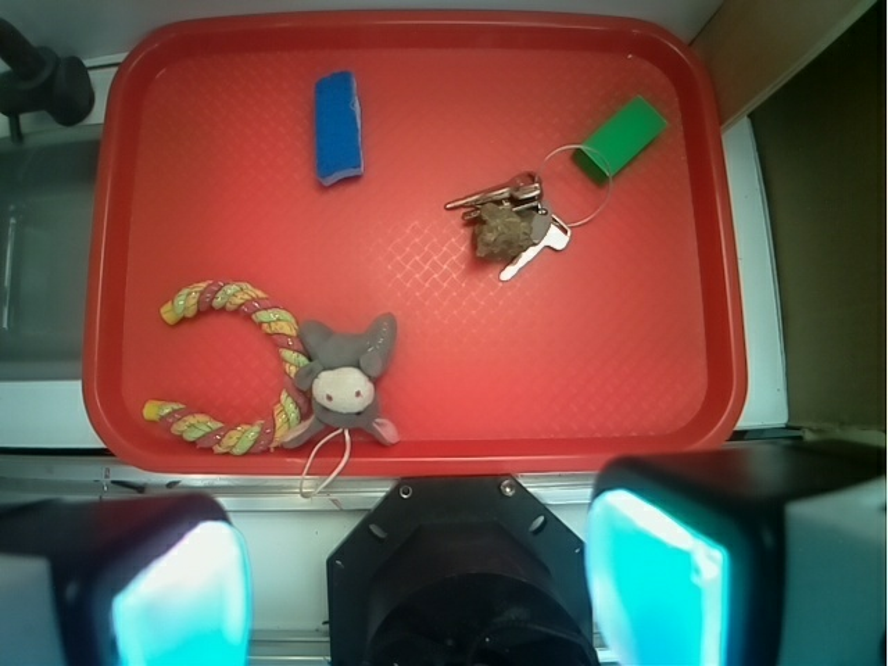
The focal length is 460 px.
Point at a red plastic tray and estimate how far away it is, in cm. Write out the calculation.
Pixel: (602, 354)
Edge pixels: (93, 244), (733, 244)
Span in the image = 733 − 93 = 640 px
Actual span ≈ 41.1 cm
Depth = focal length × actual span / span in the image = 460 × 41.1 / 640 = 29.5 cm
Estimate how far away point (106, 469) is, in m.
0.284
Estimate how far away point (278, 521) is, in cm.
28.0
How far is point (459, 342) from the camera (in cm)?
29.0
